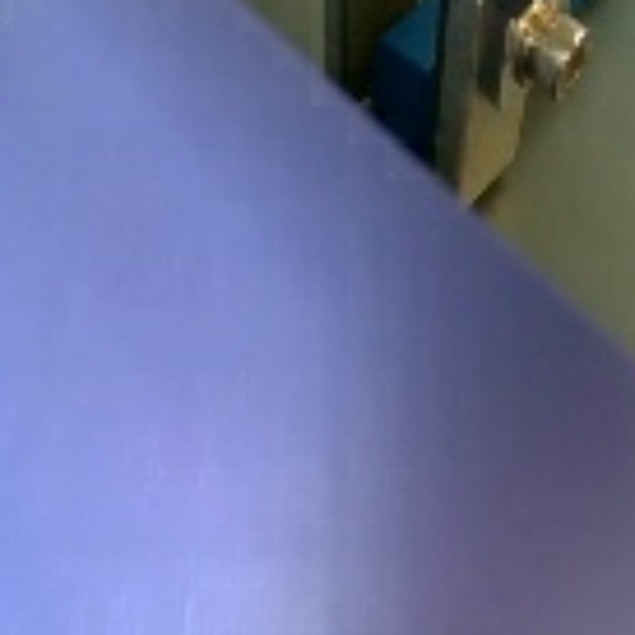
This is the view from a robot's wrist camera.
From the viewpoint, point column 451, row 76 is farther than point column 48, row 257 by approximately 3 cm.
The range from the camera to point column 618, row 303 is 13 cm.
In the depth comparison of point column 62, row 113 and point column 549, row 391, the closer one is point column 549, row 391.
